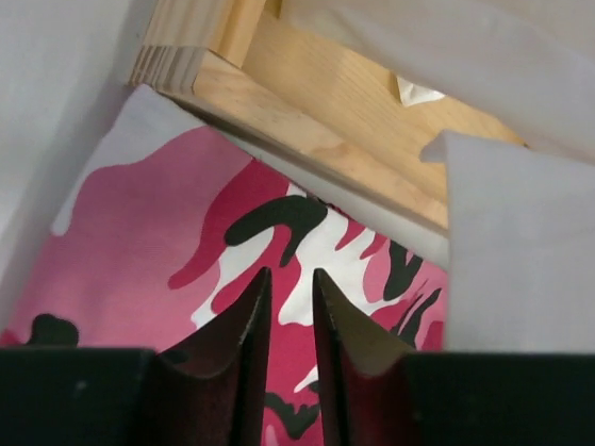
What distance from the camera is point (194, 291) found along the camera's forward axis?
195 mm

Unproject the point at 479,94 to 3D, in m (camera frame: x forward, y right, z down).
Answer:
(0.138, 0.061, -0.043)

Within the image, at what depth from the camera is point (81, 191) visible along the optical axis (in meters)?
0.148

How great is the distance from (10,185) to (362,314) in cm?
13.7

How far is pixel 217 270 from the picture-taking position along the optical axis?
0.196 metres

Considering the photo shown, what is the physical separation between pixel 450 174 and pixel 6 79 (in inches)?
5.87

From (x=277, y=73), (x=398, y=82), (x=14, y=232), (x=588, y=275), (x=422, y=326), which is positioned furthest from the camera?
(x=422, y=326)

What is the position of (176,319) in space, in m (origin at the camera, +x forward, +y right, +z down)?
(0.198, -0.057, 0.046)

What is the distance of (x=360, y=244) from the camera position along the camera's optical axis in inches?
10.04

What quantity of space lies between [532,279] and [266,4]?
0.172 m

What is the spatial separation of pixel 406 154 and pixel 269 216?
0.627 ft

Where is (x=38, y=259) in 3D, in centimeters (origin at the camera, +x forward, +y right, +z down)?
(15.0, -9.3, 1.3)

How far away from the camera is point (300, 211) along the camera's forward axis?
0.203m

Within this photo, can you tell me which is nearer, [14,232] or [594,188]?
[594,188]

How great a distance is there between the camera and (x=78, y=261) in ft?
0.518

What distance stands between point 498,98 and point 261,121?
84 millimetres

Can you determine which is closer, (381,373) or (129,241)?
(381,373)

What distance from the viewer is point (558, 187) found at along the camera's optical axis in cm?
11.1

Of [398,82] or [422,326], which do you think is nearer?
[398,82]

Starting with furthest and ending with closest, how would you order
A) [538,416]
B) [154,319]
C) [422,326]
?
1. [422,326]
2. [154,319]
3. [538,416]

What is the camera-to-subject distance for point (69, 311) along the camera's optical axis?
0.161 meters

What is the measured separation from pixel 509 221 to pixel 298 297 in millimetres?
154

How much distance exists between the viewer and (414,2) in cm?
15.9
